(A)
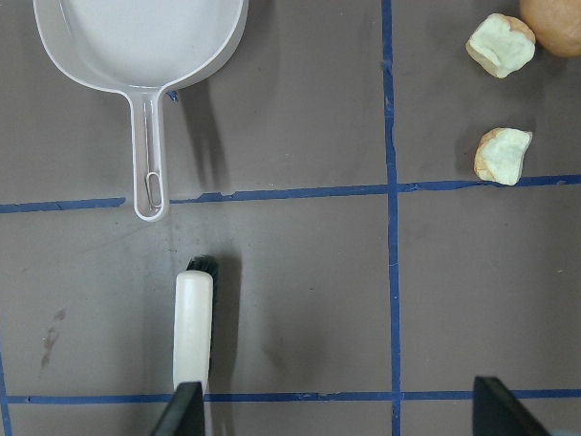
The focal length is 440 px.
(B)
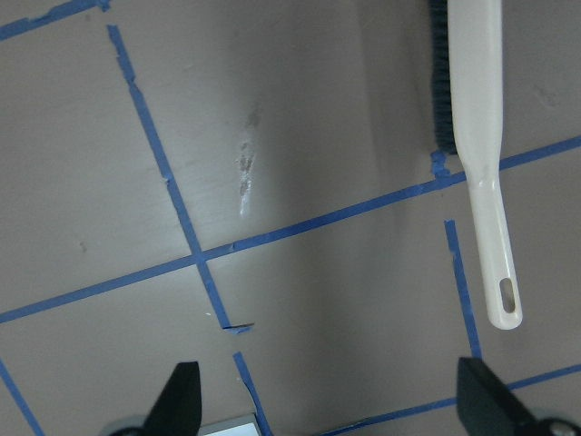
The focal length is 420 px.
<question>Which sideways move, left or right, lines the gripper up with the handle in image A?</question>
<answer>left</answer>
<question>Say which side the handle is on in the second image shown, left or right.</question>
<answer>right</answer>
